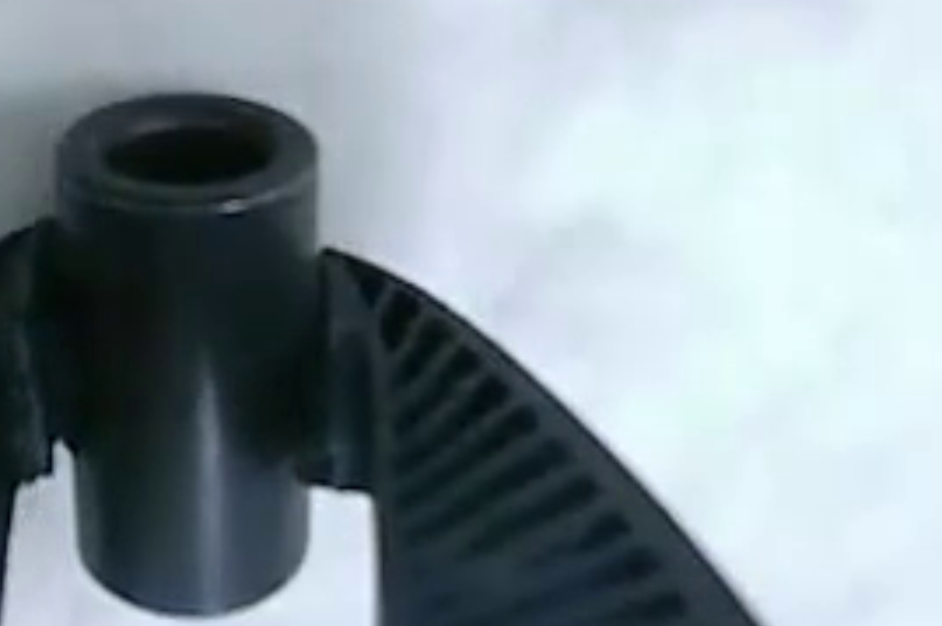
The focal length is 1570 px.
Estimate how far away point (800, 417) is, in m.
0.15
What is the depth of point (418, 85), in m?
0.13
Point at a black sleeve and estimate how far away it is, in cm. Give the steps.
Position in the image: (187, 410)
Endpoints: (169, 613), (185, 96)
Size in pixels = sqrt((185 - 169)**2 + (613 - 96)**2) = 517 px
Physical size ~ 4.3 cm
Distance from the camera = focal length * physical size / size in pixels = 1570 * 4.3 / 517 = 13.1 cm
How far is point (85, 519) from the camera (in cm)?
13.4
